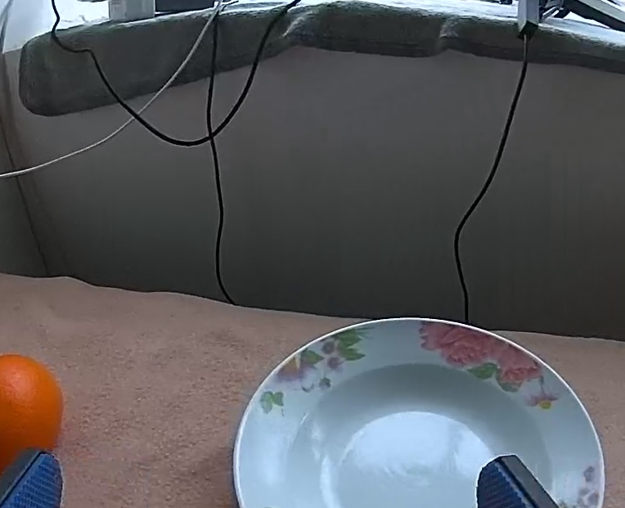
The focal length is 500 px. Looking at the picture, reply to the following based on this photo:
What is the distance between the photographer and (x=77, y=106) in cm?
46.0

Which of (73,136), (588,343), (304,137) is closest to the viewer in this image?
(588,343)

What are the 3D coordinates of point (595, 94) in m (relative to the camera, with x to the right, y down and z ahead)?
(0.238, -0.139, 0.360)

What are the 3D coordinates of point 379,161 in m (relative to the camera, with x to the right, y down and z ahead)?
(0.058, -0.080, 0.426)

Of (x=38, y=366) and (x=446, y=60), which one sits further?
(x=446, y=60)

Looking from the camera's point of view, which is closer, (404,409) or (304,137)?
(404,409)

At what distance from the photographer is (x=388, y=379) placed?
276 mm

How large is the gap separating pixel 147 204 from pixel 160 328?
0.204 metres

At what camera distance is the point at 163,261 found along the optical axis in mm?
530

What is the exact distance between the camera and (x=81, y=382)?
0.293 meters

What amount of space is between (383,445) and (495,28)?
32.1cm

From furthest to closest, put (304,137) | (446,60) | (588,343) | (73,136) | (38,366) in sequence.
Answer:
(73,136)
(304,137)
(446,60)
(588,343)
(38,366)

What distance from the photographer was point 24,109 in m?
0.476

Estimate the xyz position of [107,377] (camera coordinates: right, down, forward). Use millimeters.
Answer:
(-130, 77, 295)

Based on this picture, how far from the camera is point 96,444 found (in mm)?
253

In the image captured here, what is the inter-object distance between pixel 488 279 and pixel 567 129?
160mm

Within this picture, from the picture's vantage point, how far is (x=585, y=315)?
0.457 metres

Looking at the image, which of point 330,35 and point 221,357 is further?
point 330,35

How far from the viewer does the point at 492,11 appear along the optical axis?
15.88 inches

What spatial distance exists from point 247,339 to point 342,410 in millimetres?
93

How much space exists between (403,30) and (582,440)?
12.55 inches

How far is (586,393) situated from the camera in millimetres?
277

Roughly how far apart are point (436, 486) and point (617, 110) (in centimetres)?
33.9
